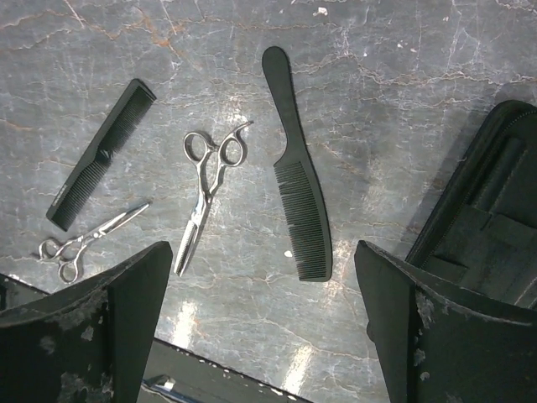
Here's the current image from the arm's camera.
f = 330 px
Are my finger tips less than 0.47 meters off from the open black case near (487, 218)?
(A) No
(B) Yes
B
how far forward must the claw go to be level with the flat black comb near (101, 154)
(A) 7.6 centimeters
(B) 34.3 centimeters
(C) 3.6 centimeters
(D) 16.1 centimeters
D
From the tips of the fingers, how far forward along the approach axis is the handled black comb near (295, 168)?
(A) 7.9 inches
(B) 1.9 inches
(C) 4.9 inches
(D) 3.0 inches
C
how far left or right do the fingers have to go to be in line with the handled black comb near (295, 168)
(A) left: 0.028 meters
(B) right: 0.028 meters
B
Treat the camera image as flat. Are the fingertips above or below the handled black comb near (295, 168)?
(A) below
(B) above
A
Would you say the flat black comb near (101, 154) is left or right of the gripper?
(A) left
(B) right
A
